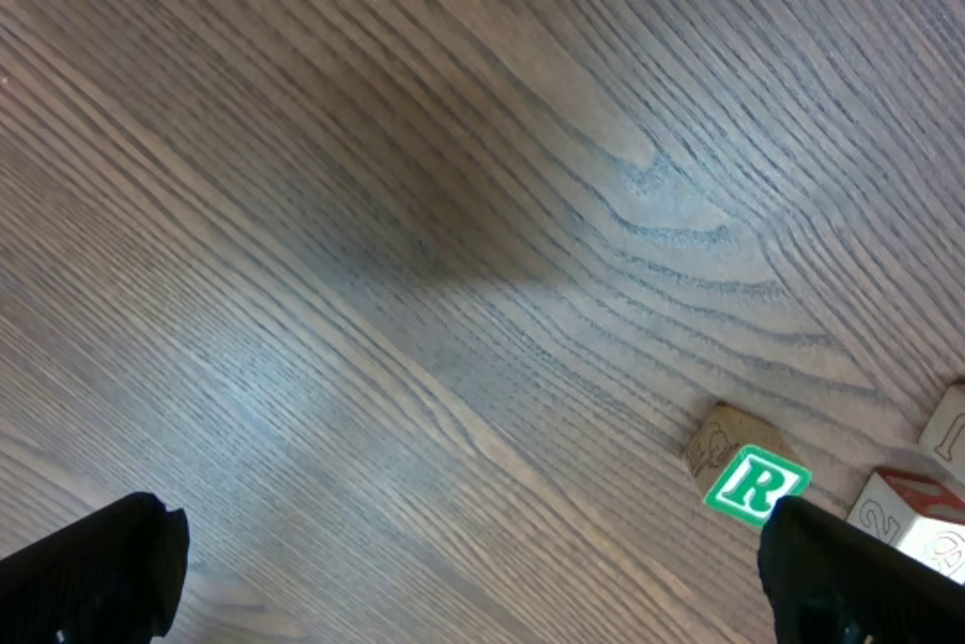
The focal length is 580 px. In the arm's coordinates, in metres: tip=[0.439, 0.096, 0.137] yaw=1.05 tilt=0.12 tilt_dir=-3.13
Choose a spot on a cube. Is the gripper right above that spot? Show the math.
Cube: at (908, 510)
Spot straight below the gripper: (474, 283)
Error right in the picture ≈ 0.171 m
Error up in the picture ≈ -0.078 m
Picture right, in the arm's axes = (cos(yaw), sin(yaw)) = (cos(1.05), sin(1.05)) = (0.498, 0.867)
Picture up, in the arm's axes = (-sin(yaw), cos(yaw)) = (-0.867, 0.498)
Move = error right × picture right + error up × picture up = 0.171 × (0.498, 0.867) + (-0.078) × (-0.867, 0.498) = (0.153, 0.109) m
New position = tip + move = (0.439, 0.096) + (0.153, 0.109) = (0.592, 0.205) m
Length of the move = √(0.153² + 0.109²) = 0.188 m
Lined up (within 0.02 m)? 0.188 ≥ 0.02, so no
